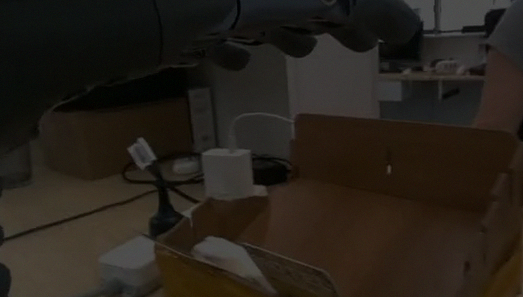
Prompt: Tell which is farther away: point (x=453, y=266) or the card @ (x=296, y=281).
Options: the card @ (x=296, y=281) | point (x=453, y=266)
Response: point (x=453, y=266)

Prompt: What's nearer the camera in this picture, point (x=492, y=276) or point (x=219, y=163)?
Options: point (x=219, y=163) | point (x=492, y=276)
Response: point (x=492, y=276)

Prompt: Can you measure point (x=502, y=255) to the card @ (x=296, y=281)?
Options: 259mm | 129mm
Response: 129mm

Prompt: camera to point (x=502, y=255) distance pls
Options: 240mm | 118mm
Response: 240mm

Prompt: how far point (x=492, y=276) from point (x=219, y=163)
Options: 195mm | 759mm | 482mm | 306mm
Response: 306mm

